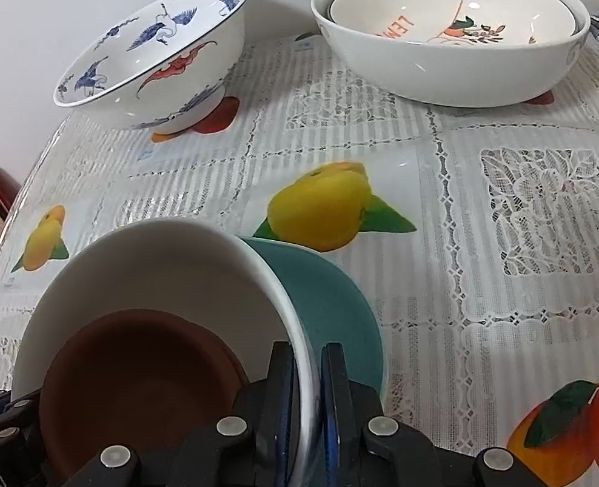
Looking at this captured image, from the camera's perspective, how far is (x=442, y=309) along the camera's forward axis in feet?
0.514

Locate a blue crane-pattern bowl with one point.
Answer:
(160, 58)

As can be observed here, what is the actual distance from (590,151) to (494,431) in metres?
0.173

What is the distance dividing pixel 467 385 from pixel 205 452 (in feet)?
0.374

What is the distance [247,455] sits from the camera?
7.1cm

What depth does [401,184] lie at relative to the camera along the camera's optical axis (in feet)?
0.638

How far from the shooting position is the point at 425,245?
0.175 meters

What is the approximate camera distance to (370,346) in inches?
4.69

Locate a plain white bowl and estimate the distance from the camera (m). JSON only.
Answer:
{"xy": [154, 264], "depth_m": 0.133}

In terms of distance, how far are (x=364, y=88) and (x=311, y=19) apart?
0.130m

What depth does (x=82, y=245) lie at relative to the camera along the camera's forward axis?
9.80 inches

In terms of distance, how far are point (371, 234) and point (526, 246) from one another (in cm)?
7.9

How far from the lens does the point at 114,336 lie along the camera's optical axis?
4.51 inches

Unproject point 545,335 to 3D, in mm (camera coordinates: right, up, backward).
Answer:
(109, -40, -135)

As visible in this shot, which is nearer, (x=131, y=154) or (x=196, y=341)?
(x=196, y=341)

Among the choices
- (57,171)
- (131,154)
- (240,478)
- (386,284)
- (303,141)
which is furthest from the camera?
(57,171)

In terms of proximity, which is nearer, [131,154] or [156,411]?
[156,411]

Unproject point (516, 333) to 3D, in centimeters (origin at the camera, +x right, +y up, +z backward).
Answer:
(9.5, -3.9, -14.1)

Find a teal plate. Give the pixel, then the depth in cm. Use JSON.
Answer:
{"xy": [342, 307], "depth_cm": 12.9}

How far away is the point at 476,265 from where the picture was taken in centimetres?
16.2
